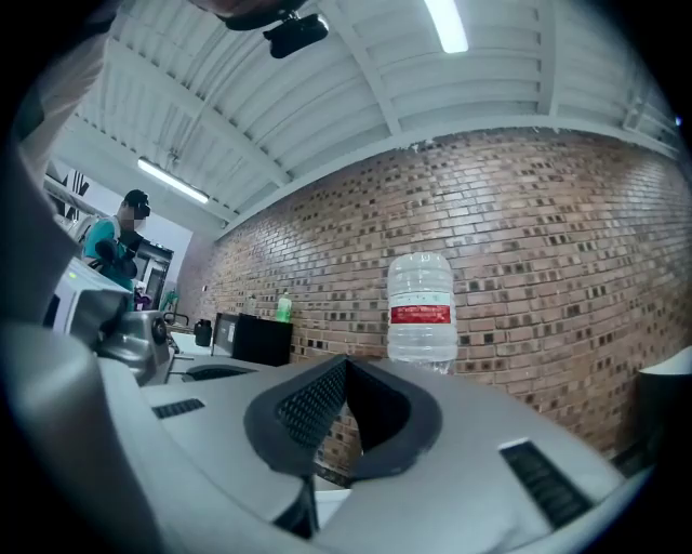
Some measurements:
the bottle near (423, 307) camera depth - 18 inches.
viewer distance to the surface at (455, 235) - 30 inches.
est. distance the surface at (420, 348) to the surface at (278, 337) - 34 inches.
